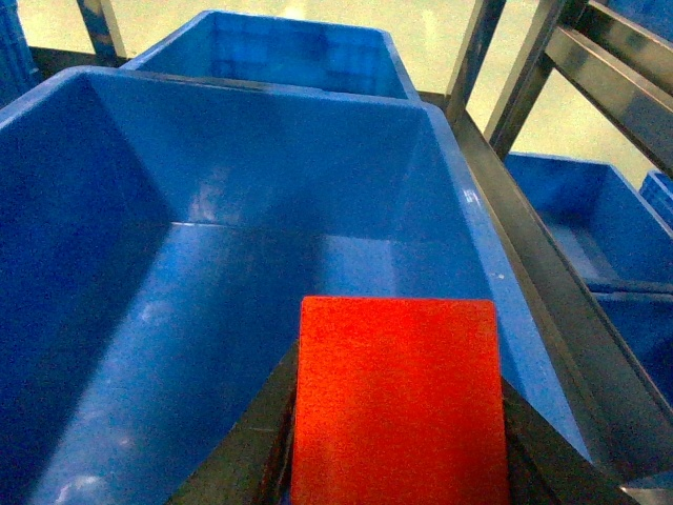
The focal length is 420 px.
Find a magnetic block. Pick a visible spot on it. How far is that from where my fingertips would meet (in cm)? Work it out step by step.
Where the fingertips would meet: pixel (382, 357), depth ≈ 10.1 cm
Magnetic block: pixel (396, 404), depth ≈ 7.2 cm
Ahead = object depth - fingertip depth = 7.2 - 10.1 = -2.9 cm
Right of the fingertips ≈ 0.0 cm
Down from the fingertips ≈ 0.2 cm
Straight-line distance = sqrt(ahead^2 + right^2 + down^2) = sqrt((-2.9)^2 + 0.0^2 + 0.2^2) = 2.9 cm
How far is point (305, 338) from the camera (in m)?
0.076
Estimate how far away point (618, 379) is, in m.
0.369
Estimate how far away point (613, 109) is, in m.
0.532
